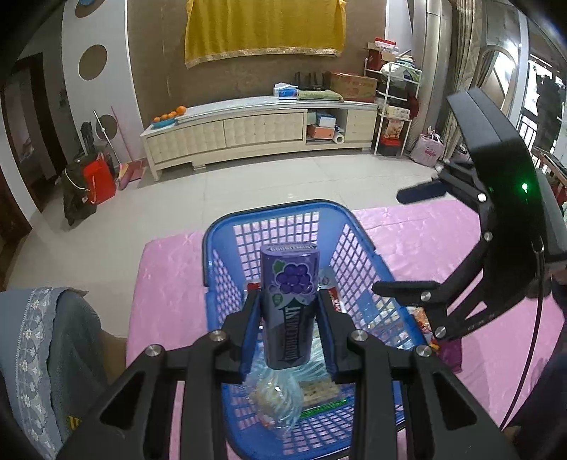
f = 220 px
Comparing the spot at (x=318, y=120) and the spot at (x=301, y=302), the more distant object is the spot at (x=318, y=120).
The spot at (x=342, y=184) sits 1213 millimetres from the camera.
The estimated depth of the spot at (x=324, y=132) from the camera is 1359 millimetres.
